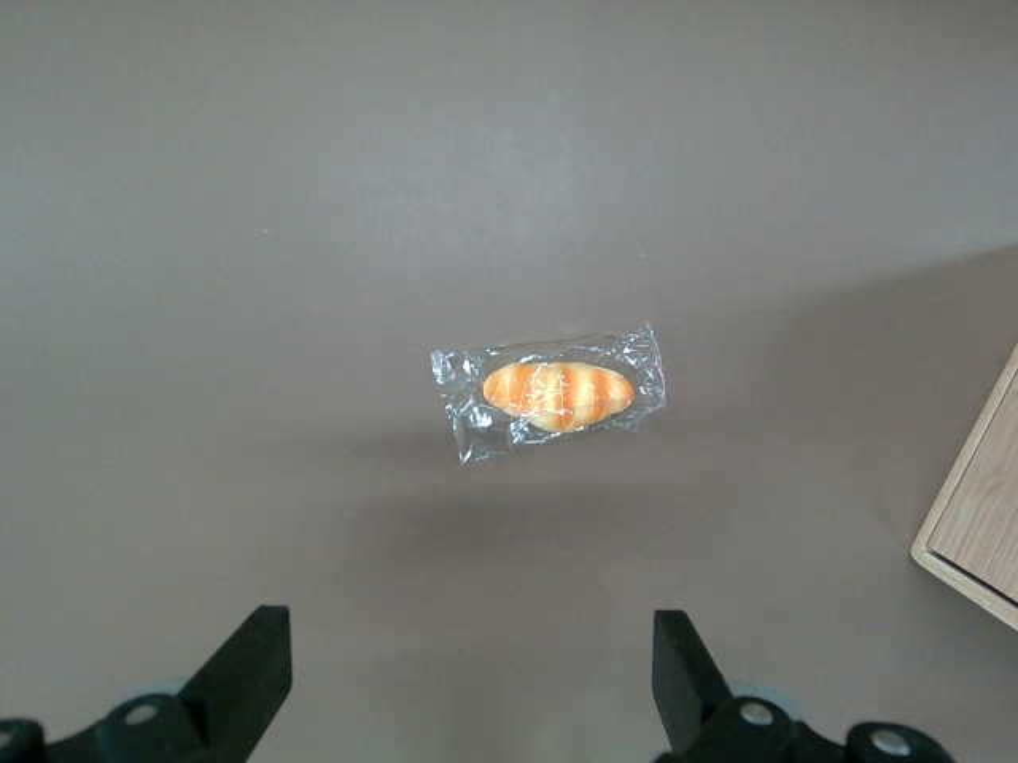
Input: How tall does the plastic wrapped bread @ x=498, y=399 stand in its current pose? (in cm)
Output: Its top is 2.8 centimeters up.
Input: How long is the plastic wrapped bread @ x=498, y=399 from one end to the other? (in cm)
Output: That's around 19.7 centimeters.
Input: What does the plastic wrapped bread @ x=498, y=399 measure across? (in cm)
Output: Maybe 8.4 centimeters.
